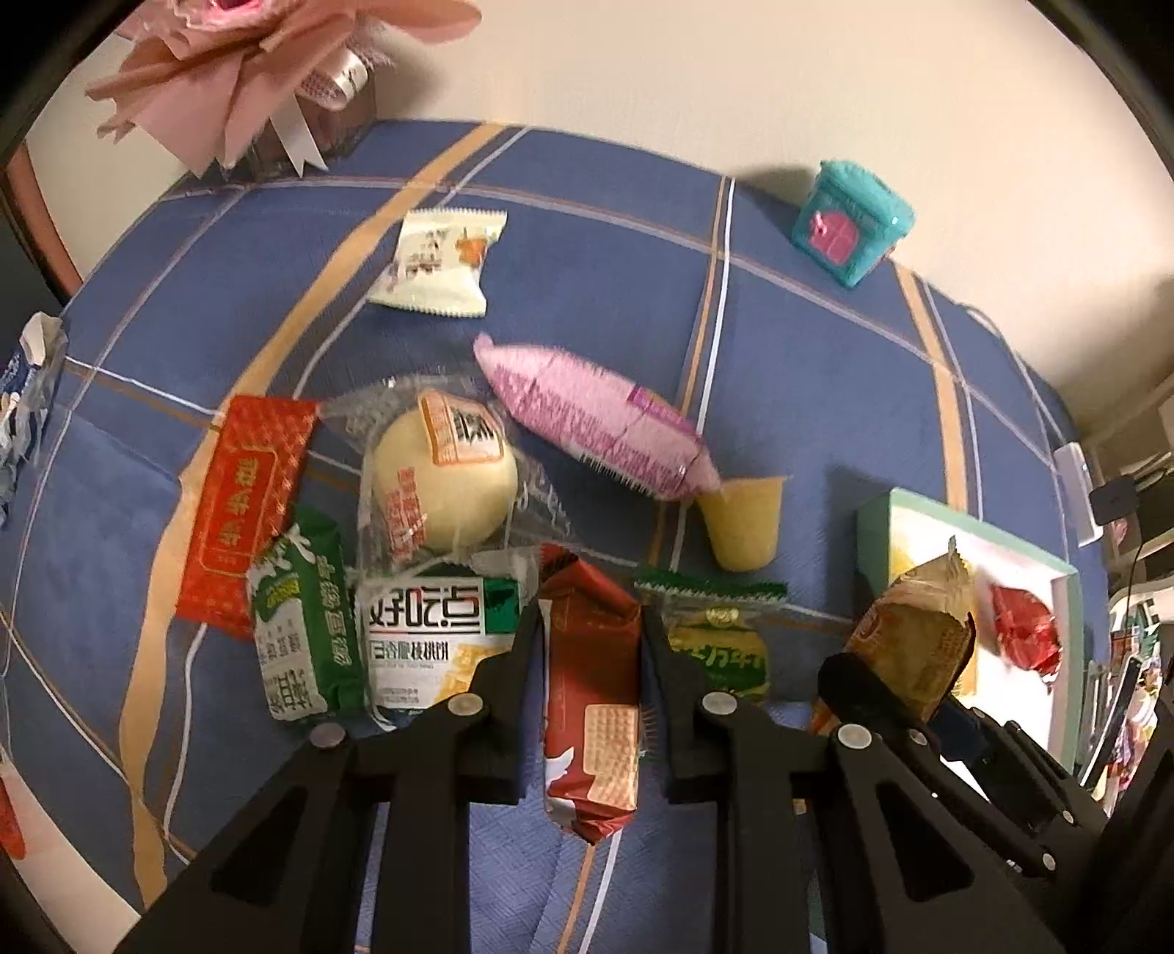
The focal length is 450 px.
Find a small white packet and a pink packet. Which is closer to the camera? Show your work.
Small white packet: at (434, 273), depth ≈ 20.4 cm
Pink packet: at (609, 422), depth ≈ 15.6 cm
Depths: 15.6 < 20.4
Closer to the camera: pink packet
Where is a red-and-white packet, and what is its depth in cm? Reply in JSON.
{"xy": [258, 455], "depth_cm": 16.6}
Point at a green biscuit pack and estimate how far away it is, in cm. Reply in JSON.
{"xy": [303, 621], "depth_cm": 12.0}
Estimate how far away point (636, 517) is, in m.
0.192
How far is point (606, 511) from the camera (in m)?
0.192
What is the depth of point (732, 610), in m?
0.165
